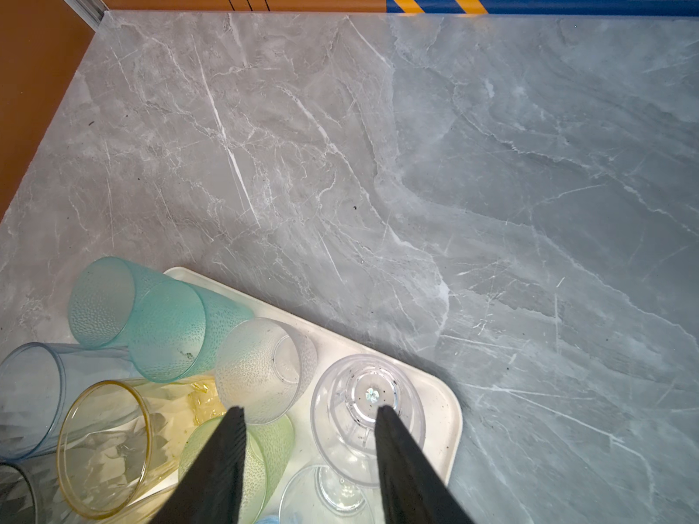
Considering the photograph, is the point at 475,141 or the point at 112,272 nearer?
the point at 112,272

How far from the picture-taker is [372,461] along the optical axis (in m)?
0.22

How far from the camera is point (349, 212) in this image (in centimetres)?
35.9

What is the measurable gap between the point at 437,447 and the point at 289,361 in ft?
0.55

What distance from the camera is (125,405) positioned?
203mm

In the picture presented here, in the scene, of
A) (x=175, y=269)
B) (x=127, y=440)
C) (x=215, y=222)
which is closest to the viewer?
(x=127, y=440)

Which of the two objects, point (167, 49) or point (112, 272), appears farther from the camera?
point (167, 49)

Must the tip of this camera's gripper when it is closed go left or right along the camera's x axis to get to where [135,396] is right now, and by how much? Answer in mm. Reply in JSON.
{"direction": "left", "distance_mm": 143}

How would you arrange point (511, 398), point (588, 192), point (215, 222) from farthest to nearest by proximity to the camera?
point (215, 222), point (588, 192), point (511, 398)

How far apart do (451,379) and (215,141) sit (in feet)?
1.38

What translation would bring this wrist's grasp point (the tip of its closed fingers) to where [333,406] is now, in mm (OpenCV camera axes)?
(-1, 56, 135)

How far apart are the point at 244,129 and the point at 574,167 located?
402 mm

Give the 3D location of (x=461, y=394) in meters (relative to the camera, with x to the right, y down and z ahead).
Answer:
(0.105, 0.119, 0.302)

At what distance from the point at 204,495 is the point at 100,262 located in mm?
291

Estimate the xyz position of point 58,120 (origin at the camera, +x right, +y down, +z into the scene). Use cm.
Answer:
(-54.3, -24.9, 48.2)

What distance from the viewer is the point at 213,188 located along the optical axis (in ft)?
1.30

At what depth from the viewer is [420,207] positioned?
1.141 feet

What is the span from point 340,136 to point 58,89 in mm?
636

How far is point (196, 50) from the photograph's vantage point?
0.46m

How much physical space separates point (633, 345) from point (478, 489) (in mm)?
181

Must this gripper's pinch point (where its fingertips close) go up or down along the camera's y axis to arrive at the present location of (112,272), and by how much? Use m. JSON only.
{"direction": "up", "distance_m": 0.038}

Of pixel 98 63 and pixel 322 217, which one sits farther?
pixel 98 63

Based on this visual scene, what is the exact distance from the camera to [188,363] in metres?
0.22

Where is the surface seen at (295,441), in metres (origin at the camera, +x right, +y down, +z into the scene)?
(-0.058, 0.176, 0.310)

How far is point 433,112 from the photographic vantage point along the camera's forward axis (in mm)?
371

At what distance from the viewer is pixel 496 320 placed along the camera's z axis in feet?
1.02

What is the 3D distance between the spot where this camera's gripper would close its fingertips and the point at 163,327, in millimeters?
200
